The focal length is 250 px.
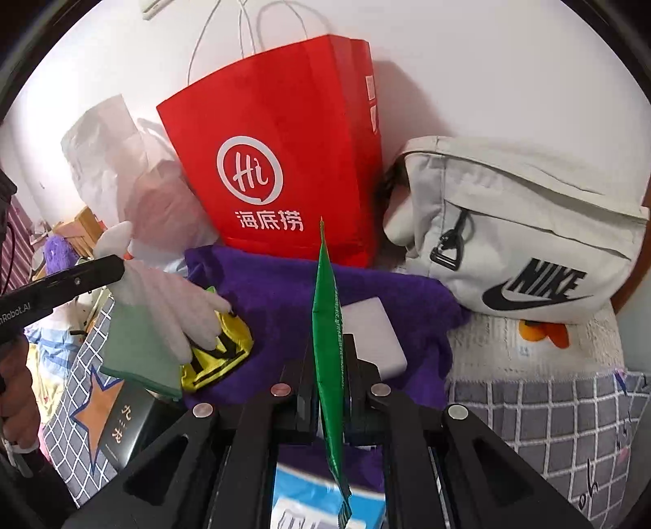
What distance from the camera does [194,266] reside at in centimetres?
33.9

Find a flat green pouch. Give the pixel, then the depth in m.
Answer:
[326,309], 0.097 m

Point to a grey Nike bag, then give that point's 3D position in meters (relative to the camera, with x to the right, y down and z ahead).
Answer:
(521, 236), at (0.170, -0.036, 0.174)

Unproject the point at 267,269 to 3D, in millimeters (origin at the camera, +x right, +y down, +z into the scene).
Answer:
(-83, -9, 326)

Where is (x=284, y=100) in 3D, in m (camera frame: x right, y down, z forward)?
(-0.039, -0.148, 0.169)

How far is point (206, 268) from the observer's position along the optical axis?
1.121 ft

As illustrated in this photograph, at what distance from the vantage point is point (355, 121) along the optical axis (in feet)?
0.618

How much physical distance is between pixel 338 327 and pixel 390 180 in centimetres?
24.2

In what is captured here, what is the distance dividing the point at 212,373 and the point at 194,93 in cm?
30.4

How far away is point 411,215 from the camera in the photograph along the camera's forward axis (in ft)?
0.815

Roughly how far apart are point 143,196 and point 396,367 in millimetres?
381

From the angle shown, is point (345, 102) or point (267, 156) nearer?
point (345, 102)

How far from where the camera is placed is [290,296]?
0.312 meters

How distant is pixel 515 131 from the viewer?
8.15 inches

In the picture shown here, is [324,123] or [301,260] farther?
[301,260]

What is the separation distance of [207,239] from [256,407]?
35.6 cm

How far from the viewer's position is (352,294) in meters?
0.280

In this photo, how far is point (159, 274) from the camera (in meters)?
0.161

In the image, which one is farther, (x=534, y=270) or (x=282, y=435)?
(x=534, y=270)
